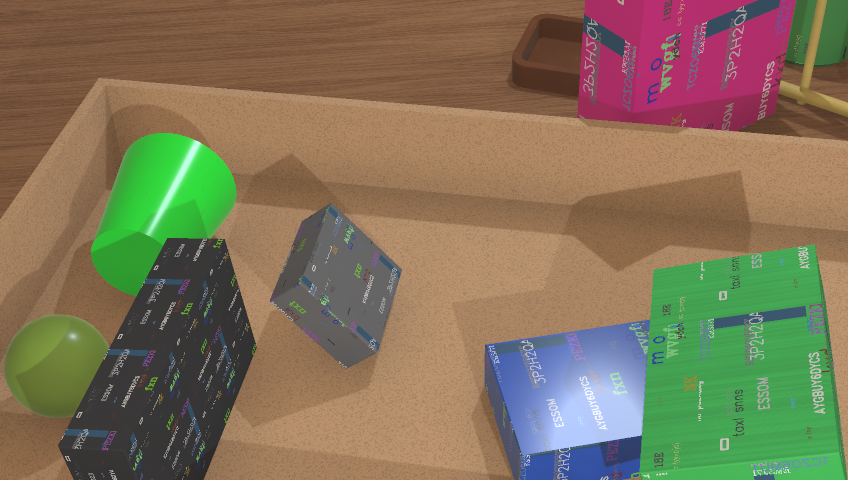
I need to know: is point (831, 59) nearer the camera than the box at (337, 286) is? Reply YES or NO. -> NO.
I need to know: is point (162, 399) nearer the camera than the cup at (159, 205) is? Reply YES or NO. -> YES.
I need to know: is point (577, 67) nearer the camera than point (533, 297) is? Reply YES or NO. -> NO.
